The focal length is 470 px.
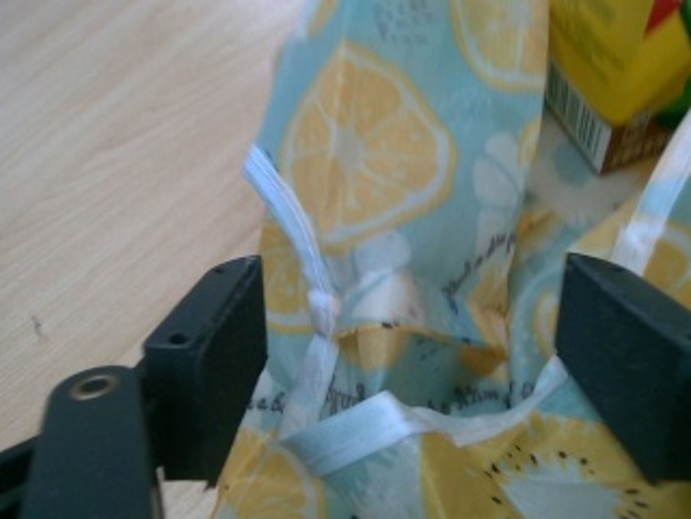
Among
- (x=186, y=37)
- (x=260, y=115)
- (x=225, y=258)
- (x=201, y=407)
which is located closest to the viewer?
(x=201, y=407)

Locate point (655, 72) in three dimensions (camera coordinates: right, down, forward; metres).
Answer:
(0.077, -0.046, 0.112)

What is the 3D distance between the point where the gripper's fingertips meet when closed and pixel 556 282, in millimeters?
41

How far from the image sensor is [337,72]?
12.1 centimetres

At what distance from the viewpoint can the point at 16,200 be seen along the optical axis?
0.764 feet

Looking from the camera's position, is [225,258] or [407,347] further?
[225,258]

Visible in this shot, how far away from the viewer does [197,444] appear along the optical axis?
71 millimetres

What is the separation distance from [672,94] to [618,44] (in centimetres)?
2.4

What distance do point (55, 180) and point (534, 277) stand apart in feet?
0.73

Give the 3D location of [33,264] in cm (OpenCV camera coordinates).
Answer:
(-13.6, 0.2, 20.8)

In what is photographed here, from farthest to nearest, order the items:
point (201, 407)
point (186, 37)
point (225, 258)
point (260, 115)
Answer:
1. point (186, 37)
2. point (260, 115)
3. point (225, 258)
4. point (201, 407)

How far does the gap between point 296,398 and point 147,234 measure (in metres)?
0.13

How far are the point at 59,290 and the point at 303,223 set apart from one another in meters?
0.14

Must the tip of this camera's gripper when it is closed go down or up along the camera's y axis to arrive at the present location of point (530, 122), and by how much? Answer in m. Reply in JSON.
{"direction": "up", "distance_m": 0.046}

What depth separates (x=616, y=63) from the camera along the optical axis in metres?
0.12

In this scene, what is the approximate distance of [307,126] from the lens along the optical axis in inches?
4.96

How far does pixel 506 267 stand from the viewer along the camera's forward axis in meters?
0.12

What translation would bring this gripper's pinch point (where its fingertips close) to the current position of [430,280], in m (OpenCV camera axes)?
(0.008, -0.002, 0.007)

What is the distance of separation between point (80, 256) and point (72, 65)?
0.14 metres

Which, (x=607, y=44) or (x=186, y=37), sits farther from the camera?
(x=186, y=37)

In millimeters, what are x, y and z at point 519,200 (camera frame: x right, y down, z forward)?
(48, -16, 128)

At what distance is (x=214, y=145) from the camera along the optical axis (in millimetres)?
208

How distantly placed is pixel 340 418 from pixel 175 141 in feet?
0.56

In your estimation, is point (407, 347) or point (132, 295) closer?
point (407, 347)

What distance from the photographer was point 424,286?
4.67 inches

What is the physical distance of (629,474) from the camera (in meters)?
0.08

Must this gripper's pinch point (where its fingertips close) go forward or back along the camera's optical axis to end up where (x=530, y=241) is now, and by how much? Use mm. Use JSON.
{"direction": "forward", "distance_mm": 30}
